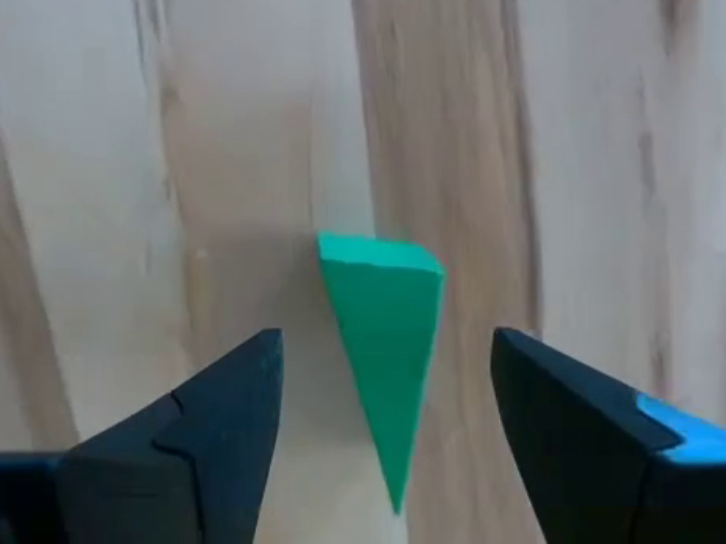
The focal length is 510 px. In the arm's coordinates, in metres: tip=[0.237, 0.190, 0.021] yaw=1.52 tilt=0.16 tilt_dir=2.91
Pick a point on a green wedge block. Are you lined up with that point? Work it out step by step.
Green wedge block: at (382, 275)
Spot straight below the gripper: (390, 336)
Offset right in the image ≈ -0.002 m
Offset up in the image ≈ 0.015 m
Image right, in the arm's axes = (cos(yaw), sin(yaw)) = (cos(1.52), sin(1.52)) = (0.051, 0.999)
Image up, in the arm's axes = (-sin(yaw), cos(yaw)) = (-0.999, 0.051)
Move = offset right × image right + offset up × image up = -0.002 × (0.051, 0.999) + 0.015 × (-0.999, 0.051) = (-0.015, -0.001) m
Goal = tip + move = (0.237, 0.190) + (-0.015, -0.001) = (0.222, 0.189) m
Length of the move = √((-0.015)² + (-0.001)²) = 0.015 m
Lined up (within 0.02 m)? 0.015 < 0.02, so yes
